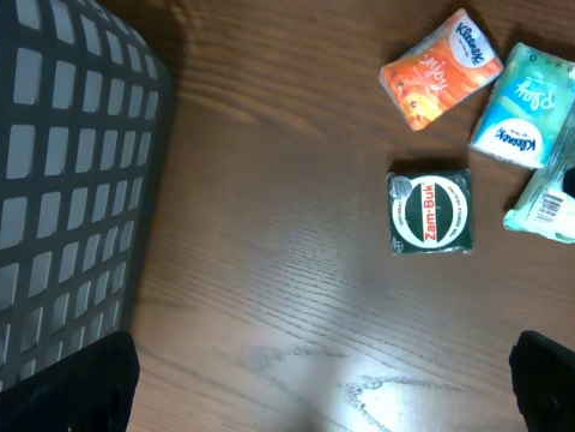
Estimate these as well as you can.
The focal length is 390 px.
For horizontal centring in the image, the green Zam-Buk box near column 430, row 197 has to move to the left.
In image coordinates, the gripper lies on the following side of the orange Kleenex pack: left.
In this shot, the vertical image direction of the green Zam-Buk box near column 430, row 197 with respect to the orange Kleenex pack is down.
